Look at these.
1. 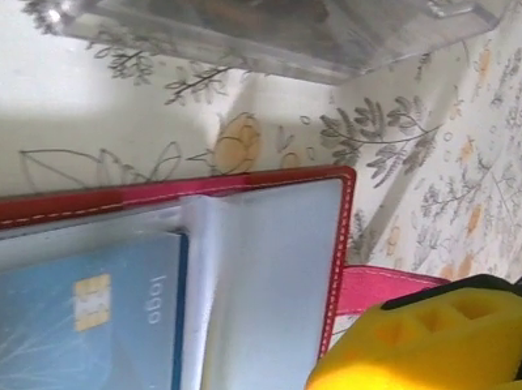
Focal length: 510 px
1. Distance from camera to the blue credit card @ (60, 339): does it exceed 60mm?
yes
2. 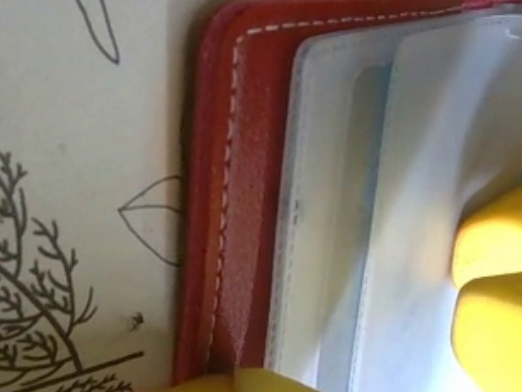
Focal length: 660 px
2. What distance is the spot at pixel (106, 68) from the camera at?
66mm
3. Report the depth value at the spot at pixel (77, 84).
64mm
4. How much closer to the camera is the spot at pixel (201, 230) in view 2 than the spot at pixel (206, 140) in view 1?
47mm
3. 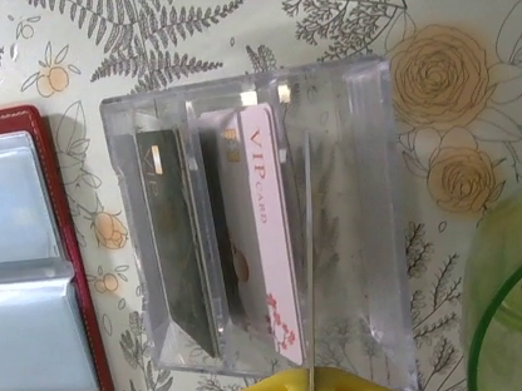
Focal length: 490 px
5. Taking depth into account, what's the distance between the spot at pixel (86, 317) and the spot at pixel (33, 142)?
88mm
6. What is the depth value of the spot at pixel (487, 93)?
181mm
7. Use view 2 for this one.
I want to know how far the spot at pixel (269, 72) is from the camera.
78mm
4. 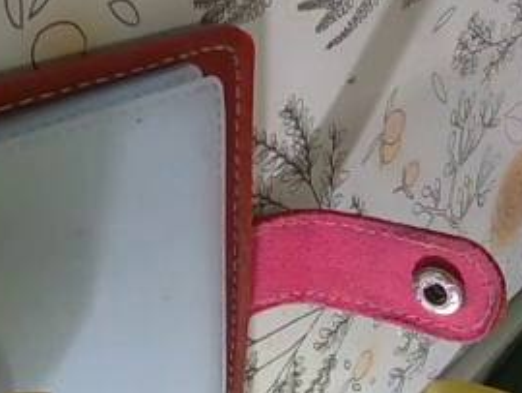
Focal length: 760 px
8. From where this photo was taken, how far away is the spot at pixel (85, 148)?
97mm
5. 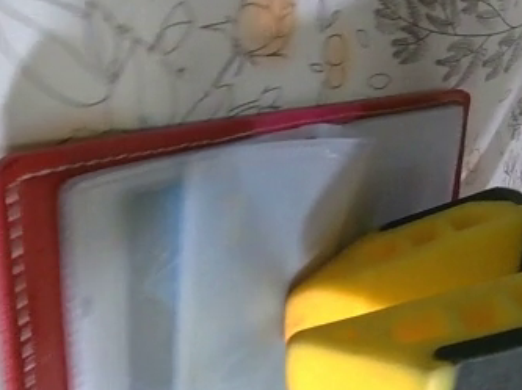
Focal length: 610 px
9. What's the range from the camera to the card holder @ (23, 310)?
100mm
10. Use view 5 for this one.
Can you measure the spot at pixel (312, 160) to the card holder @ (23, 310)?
74mm
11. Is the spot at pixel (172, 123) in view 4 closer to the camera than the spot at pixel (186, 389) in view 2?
no
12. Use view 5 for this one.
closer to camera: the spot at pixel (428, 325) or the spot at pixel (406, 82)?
the spot at pixel (428, 325)
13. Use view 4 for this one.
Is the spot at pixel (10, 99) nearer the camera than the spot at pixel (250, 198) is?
yes
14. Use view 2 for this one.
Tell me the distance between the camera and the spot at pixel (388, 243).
115mm
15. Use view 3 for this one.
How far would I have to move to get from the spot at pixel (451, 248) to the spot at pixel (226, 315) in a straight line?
95mm
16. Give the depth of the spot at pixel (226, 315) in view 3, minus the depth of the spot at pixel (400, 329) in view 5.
56mm
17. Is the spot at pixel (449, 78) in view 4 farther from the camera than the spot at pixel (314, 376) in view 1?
yes
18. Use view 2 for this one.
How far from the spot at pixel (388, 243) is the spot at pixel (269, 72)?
47mm
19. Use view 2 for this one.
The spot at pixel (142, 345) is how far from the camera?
83mm
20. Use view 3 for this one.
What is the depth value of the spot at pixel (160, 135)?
177mm
